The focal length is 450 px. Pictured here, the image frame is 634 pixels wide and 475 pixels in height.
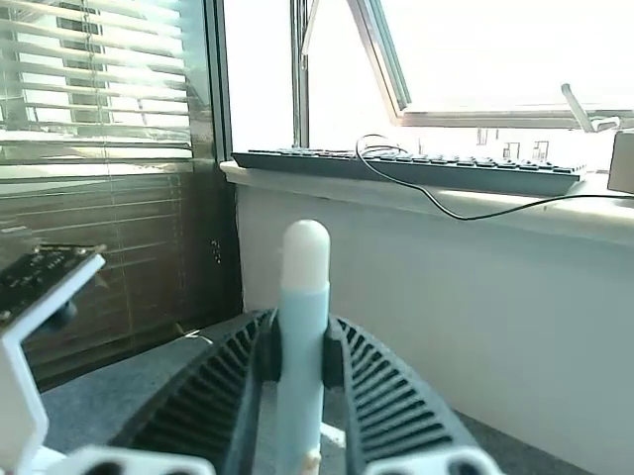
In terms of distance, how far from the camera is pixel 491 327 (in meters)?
0.472

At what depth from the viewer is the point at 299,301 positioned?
0.113 meters

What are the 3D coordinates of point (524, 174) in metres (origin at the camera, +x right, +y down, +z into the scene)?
(0.167, -0.054, 0.382)

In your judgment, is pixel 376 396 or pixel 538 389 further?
pixel 538 389

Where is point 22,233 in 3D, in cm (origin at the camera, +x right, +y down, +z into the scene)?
(-38.9, -0.6, 56.8)

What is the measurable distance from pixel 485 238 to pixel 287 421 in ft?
1.207

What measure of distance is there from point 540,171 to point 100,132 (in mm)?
542

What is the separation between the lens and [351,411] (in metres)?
0.089

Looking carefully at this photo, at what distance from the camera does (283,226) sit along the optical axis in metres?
0.649

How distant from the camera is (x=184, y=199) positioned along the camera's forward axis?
27.58 inches

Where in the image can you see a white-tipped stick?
(304, 258)

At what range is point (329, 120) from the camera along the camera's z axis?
86.7 cm

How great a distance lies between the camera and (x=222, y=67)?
694mm

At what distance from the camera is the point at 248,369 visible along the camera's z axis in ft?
0.332

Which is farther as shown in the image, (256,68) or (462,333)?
(256,68)

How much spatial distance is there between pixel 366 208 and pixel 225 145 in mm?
299

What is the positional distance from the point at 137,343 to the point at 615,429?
24.83 inches

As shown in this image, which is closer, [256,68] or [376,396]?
[376,396]
